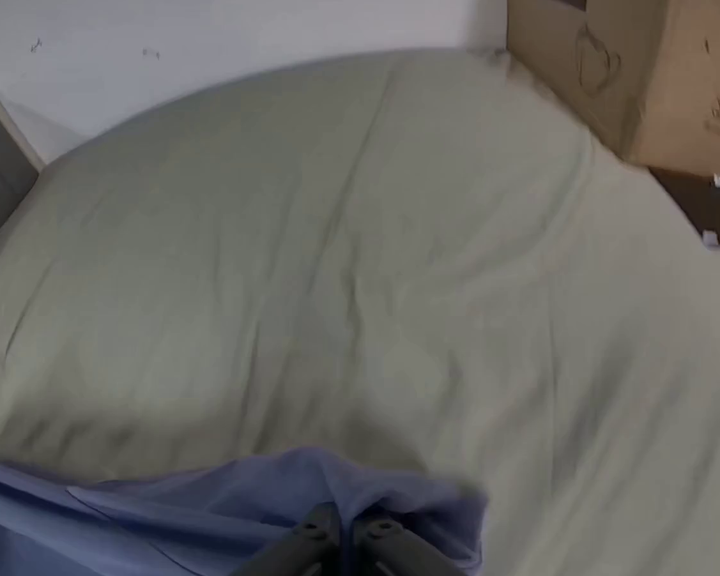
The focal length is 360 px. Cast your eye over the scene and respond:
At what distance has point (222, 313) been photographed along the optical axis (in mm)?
342

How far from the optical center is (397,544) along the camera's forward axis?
7.1 cm

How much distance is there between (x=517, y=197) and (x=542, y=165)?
9.5cm

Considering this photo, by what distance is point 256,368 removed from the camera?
29.8cm

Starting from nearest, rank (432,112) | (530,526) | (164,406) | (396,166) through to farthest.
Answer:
(530,526) → (164,406) → (396,166) → (432,112)

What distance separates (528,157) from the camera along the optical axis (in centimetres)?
45.0

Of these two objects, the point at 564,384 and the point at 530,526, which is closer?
the point at 530,526

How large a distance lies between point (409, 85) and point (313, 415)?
25.10 inches

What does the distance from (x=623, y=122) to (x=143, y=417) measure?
0.726 meters

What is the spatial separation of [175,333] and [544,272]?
37.2 cm

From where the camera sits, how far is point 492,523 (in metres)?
0.199

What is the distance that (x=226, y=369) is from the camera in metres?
0.302

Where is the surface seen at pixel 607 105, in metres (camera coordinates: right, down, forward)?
(0.393, -0.314, 0.459)

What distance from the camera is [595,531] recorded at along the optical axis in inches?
7.12

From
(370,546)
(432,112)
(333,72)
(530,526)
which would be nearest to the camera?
(370,546)

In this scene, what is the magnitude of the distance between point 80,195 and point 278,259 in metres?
0.609

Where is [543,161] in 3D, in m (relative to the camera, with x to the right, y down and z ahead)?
(0.246, -0.180, 0.443)

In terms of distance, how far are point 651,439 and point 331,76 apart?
83.4 cm

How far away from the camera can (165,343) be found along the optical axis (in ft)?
1.083

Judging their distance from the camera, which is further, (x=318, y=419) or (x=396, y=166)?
(x=396, y=166)

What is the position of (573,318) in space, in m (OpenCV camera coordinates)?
(0.192, 0.020, 0.291)

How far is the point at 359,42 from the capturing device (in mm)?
838

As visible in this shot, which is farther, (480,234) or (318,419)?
(480,234)
